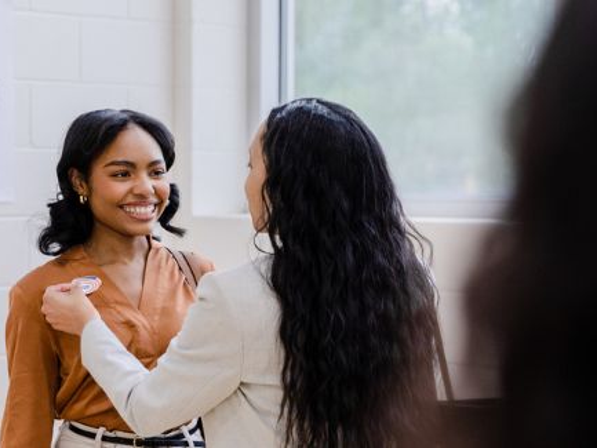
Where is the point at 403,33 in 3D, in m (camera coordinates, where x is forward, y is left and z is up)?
(3.13, -0.28, 0.51)

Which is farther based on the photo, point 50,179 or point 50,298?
point 50,179

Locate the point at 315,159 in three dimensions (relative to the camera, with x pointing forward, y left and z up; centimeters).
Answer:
(172, -2, 10)

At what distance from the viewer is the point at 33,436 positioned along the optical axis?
2.18 m

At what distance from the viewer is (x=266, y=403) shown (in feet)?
5.74

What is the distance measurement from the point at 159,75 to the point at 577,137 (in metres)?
3.20

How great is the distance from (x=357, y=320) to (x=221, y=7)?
6.69ft

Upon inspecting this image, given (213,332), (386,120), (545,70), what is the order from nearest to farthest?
(545,70) → (213,332) → (386,120)

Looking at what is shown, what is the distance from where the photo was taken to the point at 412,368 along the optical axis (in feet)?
5.74

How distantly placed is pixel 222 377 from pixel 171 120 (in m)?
1.92

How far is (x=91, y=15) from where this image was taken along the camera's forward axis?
3.34 meters

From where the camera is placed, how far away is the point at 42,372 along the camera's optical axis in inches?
86.1

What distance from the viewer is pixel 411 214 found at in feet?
10.2

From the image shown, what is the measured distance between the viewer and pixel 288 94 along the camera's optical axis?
141 inches

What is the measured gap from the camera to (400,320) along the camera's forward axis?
1748mm

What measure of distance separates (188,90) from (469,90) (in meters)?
0.93

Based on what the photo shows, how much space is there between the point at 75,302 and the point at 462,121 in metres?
1.29

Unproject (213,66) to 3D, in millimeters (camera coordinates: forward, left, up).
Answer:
(3524, 260, 479)

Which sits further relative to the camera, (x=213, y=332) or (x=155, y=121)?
(x=155, y=121)

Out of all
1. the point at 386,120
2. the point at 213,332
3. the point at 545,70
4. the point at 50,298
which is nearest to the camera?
the point at 545,70

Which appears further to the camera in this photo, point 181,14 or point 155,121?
point 181,14

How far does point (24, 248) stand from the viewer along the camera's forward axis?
321 cm

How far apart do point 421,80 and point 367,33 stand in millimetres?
257
